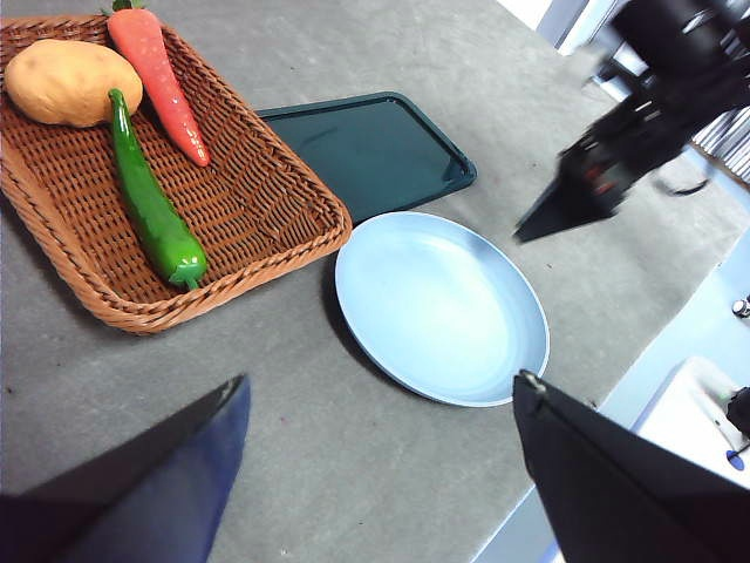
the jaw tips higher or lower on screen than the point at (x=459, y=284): lower
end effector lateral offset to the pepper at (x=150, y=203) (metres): left by 0.165
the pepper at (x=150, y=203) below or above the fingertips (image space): above
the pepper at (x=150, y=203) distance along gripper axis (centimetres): 25.9
